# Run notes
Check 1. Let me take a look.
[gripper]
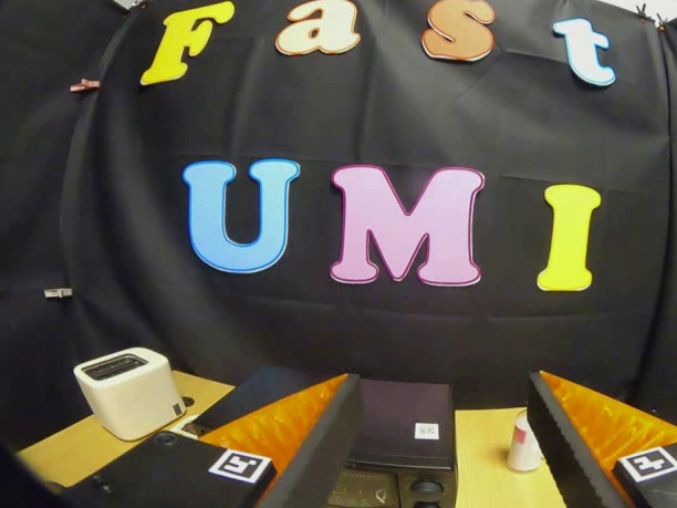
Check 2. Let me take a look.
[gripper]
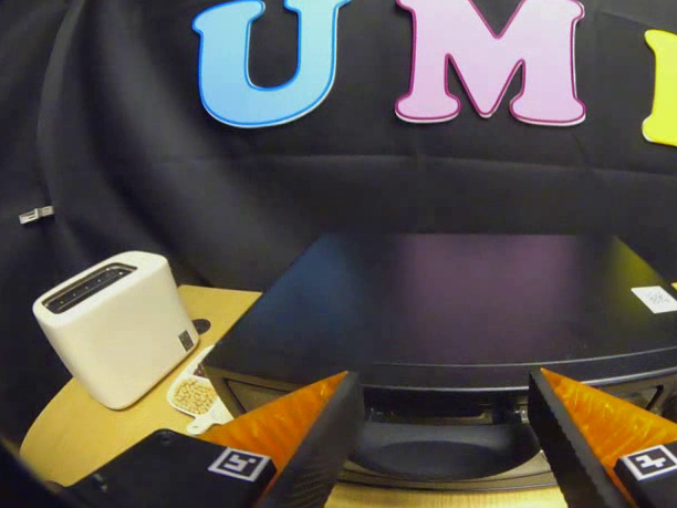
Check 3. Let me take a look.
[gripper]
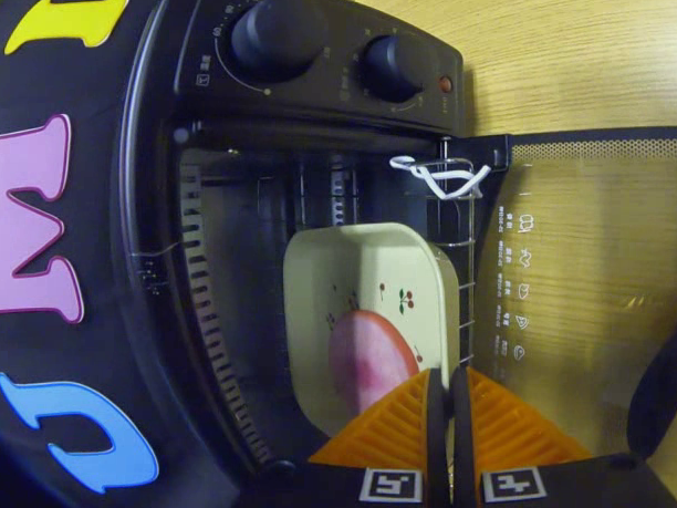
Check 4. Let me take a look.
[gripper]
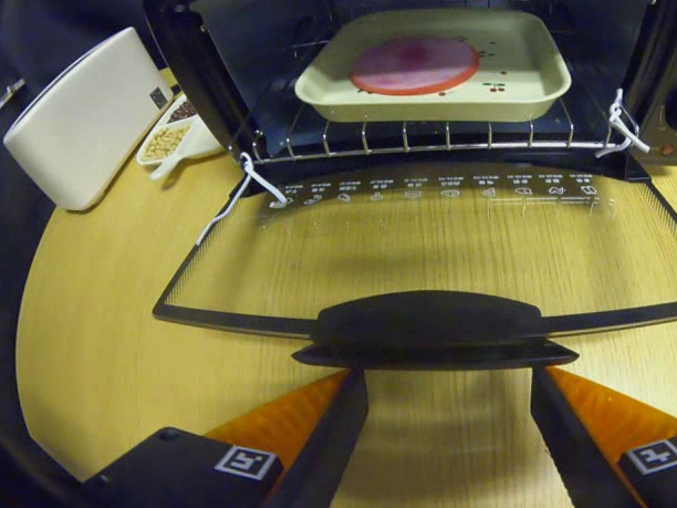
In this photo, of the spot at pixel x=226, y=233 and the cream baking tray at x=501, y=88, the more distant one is the spot at pixel x=226, y=233.
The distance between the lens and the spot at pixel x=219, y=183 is 0.32 meters.
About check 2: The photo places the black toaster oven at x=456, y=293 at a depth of 0.24 meters.
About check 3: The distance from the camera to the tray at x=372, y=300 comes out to 0.20 meters.
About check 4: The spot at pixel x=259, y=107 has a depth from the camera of 0.23 meters.
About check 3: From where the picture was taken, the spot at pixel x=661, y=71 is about 0.11 meters away.
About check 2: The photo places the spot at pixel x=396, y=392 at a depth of 0.16 meters.
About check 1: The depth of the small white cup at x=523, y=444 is 0.46 meters.
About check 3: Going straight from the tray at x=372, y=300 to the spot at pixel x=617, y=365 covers 0.16 meters.
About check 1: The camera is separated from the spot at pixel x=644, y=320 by 0.74 meters.
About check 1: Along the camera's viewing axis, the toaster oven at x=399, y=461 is 0.34 meters out.
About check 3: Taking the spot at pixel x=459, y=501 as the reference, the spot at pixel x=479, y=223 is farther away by 0.13 meters.
